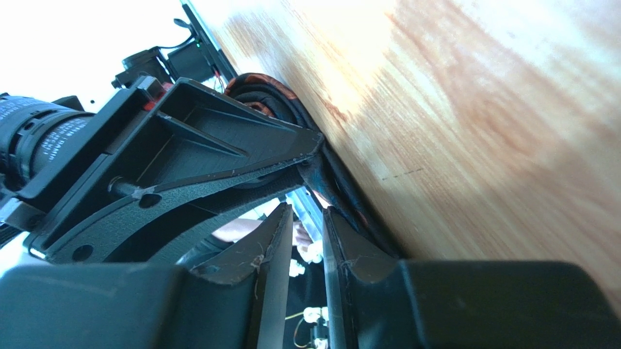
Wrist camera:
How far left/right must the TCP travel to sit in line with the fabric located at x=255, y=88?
Left 2.9 cm
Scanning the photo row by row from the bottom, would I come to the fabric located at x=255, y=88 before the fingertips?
No
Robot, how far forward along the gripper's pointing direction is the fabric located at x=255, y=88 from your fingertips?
7.0 cm
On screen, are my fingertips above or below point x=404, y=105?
Below
